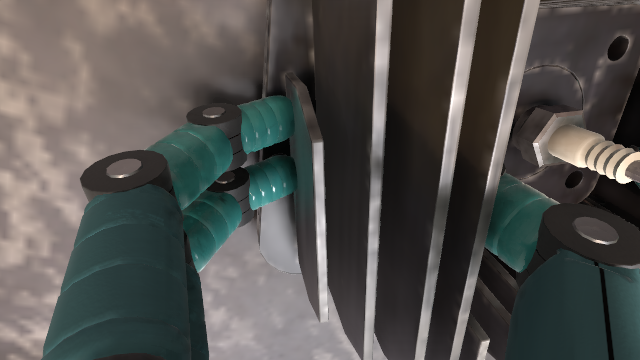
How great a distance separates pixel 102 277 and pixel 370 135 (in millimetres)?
56

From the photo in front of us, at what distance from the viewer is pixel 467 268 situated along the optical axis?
0.090 meters

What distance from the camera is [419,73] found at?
77 millimetres

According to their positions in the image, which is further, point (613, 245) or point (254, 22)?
point (254, 22)

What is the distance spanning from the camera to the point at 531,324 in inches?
2.40

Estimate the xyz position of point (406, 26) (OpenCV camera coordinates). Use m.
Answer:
(0.020, -0.035, 0.080)

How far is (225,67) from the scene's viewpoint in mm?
132

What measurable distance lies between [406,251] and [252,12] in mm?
98

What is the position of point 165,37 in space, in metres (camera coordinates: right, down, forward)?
(-0.055, -0.050, 0.123)

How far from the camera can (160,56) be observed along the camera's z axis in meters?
0.125

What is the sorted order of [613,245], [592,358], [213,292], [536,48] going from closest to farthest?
[592,358]
[613,245]
[536,48]
[213,292]

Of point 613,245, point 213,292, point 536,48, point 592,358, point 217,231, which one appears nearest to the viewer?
point 592,358

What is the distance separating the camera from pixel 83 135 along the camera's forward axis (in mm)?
131

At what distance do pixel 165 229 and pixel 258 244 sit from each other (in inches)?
4.22

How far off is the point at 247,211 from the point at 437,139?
70 mm

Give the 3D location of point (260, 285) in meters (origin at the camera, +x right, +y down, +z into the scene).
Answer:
(-0.031, 0.055, 0.182)

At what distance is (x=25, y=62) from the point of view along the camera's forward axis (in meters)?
0.117

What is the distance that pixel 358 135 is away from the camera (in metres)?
0.087

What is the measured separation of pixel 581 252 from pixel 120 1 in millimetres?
147

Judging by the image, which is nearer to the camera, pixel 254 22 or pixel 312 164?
pixel 312 164

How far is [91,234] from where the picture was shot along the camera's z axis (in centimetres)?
6.1

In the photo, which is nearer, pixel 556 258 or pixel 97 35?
pixel 556 258

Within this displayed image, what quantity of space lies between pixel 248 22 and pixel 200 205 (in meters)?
0.070
